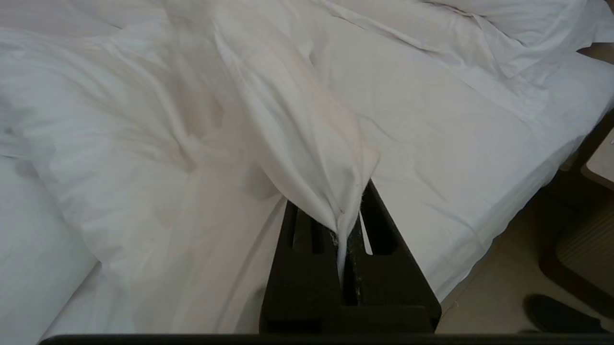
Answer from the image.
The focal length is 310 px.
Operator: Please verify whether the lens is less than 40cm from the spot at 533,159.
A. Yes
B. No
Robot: B
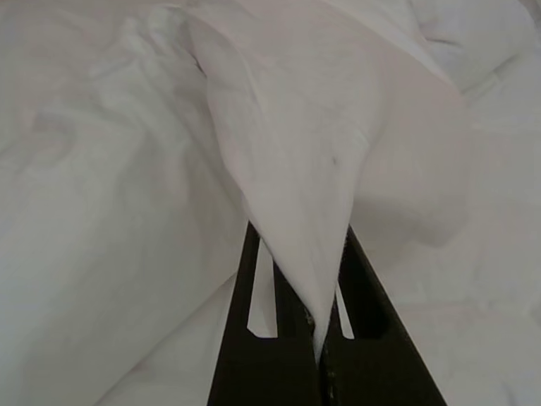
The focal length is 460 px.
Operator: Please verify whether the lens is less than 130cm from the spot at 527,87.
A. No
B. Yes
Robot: B
